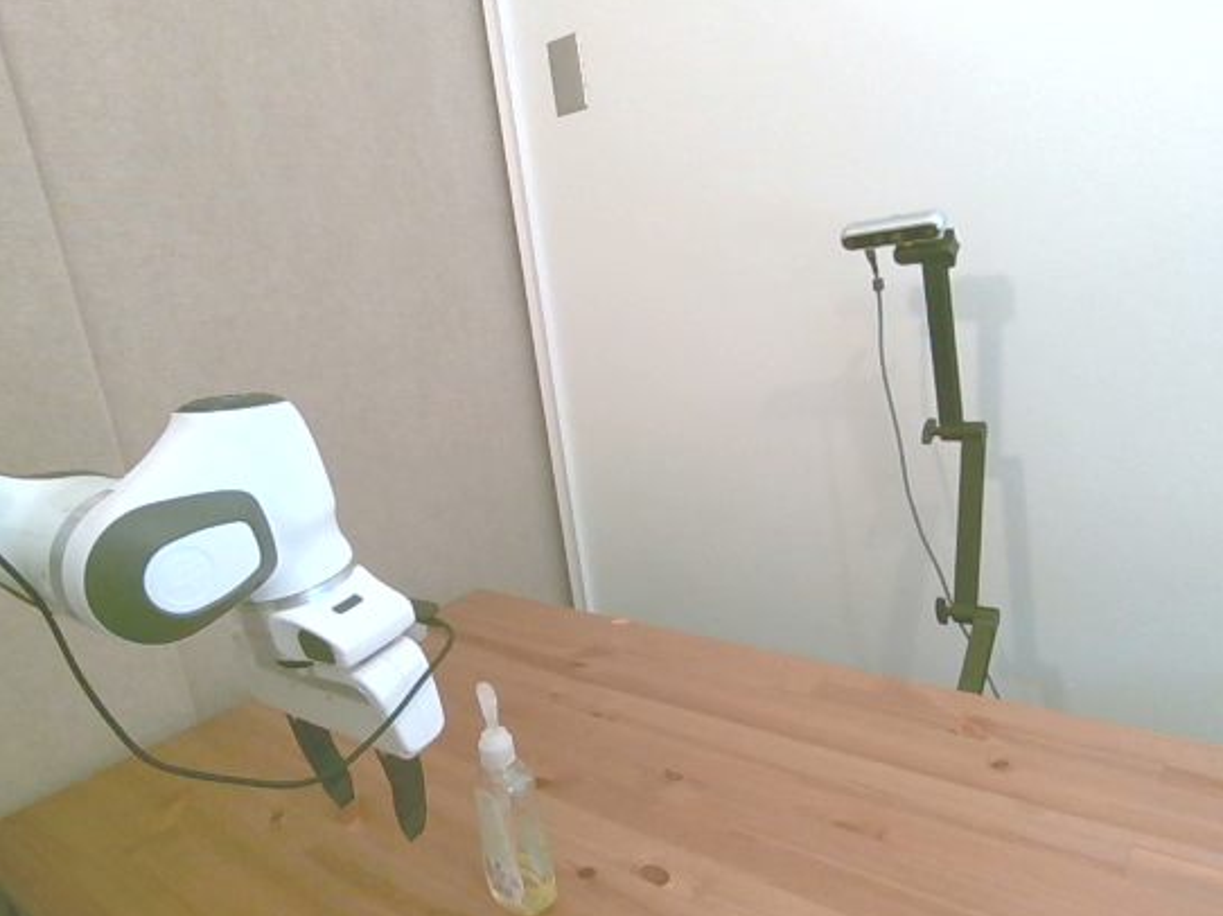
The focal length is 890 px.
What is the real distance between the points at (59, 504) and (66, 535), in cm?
4.3
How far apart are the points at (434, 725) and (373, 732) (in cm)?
4.5
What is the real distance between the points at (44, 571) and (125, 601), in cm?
7.9
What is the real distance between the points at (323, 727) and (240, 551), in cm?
22.7
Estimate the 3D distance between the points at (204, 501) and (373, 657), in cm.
14.8
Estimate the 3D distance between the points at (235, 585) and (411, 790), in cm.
22.1
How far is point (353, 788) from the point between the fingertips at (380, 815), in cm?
4.2
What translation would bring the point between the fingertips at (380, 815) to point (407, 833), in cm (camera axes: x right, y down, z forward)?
3.1, -0.1, -4.0
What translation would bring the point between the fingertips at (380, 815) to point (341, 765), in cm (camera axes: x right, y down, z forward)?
-3.5, -3.4, 1.6
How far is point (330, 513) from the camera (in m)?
0.612
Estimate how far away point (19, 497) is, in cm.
56.4
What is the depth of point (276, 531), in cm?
56.9
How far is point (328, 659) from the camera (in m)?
0.590
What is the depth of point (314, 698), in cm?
65.7
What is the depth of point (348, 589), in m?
0.619
